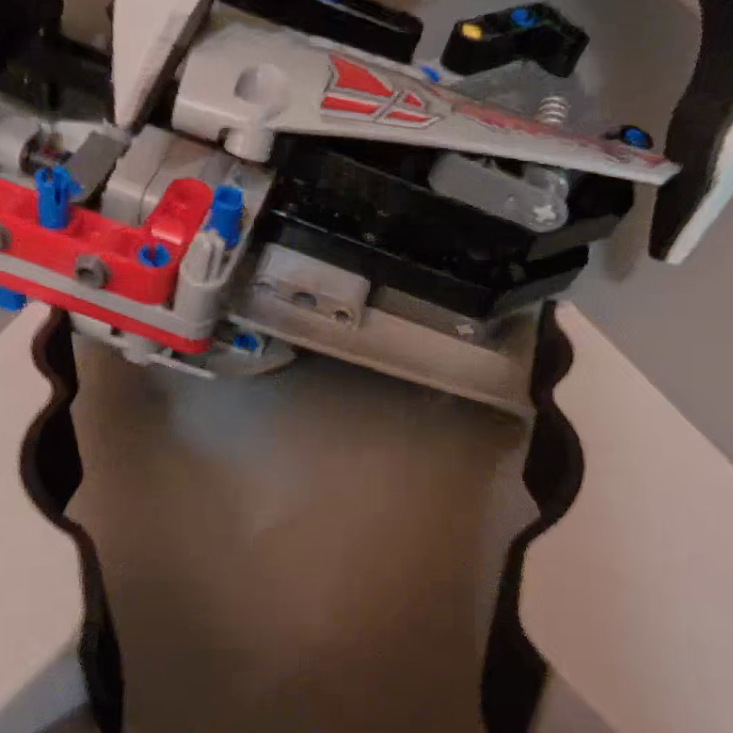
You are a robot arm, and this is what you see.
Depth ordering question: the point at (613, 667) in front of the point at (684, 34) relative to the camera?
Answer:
Yes
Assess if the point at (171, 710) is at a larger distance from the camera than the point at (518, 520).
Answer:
No
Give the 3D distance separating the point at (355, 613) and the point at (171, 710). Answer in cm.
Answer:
approx 3.9 cm
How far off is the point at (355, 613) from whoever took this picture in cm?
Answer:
It's 15.0 cm away.
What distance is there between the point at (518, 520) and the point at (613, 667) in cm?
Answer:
Roughly 9.1 cm.
